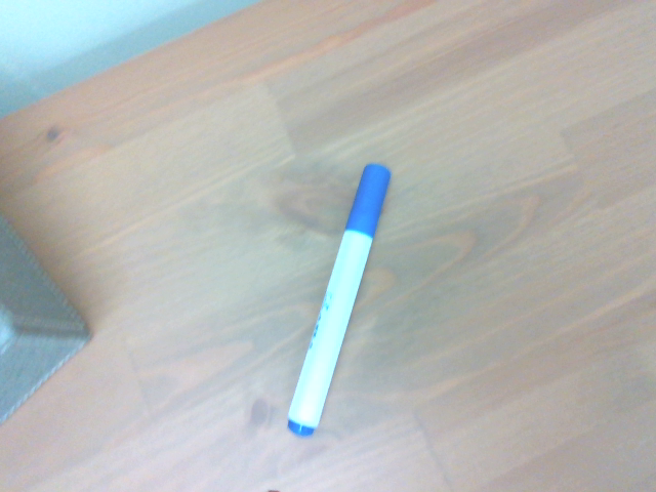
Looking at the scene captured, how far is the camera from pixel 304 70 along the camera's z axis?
0.34 meters

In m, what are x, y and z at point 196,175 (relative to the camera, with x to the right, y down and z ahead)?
(-0.072, -0.035, 0.336)

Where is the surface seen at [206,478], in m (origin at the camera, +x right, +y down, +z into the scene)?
(-0.060, 0.116, 0.306)

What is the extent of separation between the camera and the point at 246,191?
333 mm

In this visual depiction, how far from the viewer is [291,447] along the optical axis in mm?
307

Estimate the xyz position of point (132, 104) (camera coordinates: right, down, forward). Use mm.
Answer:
(-108, -75, 344)

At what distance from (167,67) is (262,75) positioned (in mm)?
53

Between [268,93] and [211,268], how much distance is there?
10.1 centimetres

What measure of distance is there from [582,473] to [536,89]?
19.7cm

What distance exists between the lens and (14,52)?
0.38 metres

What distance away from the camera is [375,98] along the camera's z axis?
34.0cm

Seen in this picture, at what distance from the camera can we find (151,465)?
12.14 inches

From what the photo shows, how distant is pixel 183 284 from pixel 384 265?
0.10 meters

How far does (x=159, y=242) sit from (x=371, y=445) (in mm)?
151

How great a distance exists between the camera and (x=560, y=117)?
334 mm

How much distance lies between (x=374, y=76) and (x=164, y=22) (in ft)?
0.49

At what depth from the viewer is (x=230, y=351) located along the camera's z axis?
31.8 centimetres

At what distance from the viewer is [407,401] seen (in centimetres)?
30.9

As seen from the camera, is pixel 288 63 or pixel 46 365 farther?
pixel 288 63
